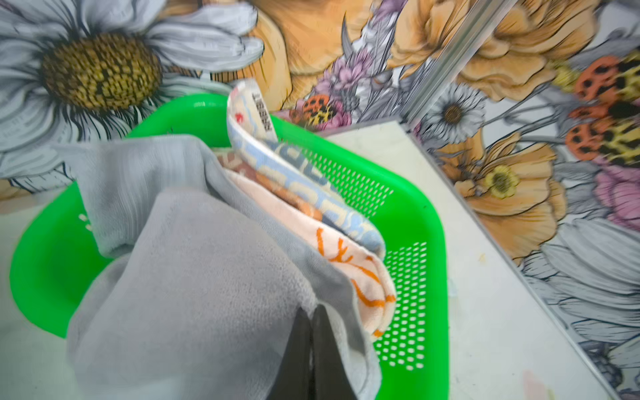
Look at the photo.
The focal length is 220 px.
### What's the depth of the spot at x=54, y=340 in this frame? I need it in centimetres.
22.0cm.

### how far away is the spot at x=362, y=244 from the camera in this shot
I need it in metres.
0.281m.

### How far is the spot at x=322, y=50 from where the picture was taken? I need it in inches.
12.9in.

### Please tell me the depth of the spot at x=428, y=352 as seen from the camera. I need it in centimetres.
21.5cm.

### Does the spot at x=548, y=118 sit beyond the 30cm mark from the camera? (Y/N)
Y.

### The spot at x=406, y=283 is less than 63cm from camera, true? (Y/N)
Y.

